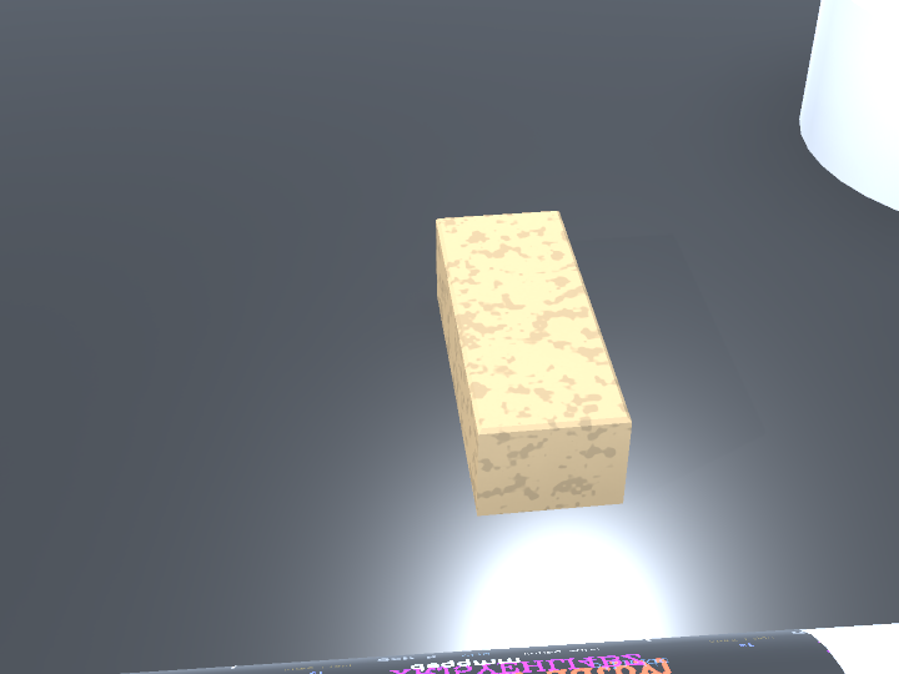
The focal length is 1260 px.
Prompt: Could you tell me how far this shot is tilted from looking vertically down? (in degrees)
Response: 52°

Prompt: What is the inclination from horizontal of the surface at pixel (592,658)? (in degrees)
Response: 33°

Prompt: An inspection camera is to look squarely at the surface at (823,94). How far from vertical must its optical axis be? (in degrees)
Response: 90°

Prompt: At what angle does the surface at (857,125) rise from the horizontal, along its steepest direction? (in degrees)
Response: 90°

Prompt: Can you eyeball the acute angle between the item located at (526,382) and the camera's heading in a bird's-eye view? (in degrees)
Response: 6°

